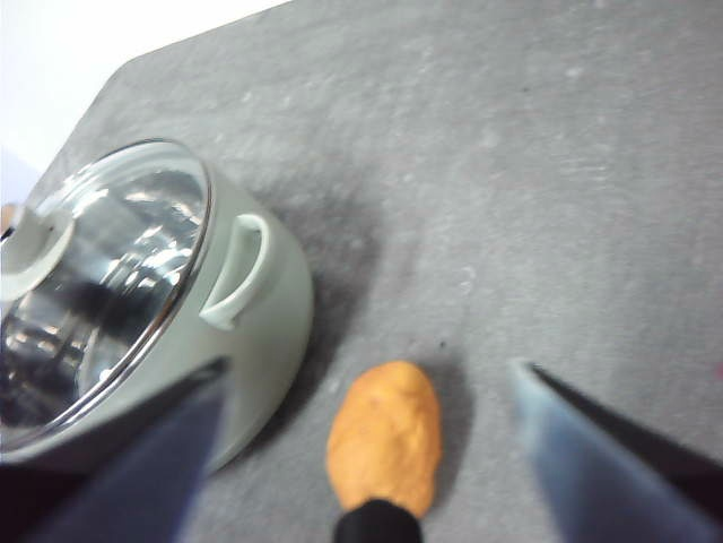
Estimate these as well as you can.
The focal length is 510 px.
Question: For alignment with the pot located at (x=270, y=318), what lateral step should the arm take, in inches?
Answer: 2.6in to the left, roughly.

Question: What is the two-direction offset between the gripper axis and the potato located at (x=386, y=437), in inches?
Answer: Move 0.4in to the right and 4.5in down.

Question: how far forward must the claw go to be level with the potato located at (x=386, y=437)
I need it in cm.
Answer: Roughly 11.3cm.

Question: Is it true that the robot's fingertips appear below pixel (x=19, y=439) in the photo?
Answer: No.

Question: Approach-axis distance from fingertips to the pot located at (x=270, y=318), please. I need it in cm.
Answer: 19.4cm in the pointing direction.

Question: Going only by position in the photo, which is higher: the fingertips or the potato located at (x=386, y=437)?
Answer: The fingertips are higher in the photo.

